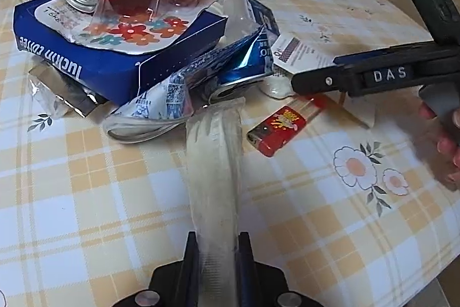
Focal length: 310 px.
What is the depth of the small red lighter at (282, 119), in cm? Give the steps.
Actual size ~ 2.4 cm
Opposite edges: (275, 111), (296, 135)
Size in the image = sqrt((296 - 275)**2 + (135 - 111)**2) = 32 px
Distance from the camera = focal length * actual size / size in the image = 310 * 2.4 / 32 = 23.2 cm
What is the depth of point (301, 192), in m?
0.197
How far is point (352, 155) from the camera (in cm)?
22.7
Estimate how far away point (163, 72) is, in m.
0.190
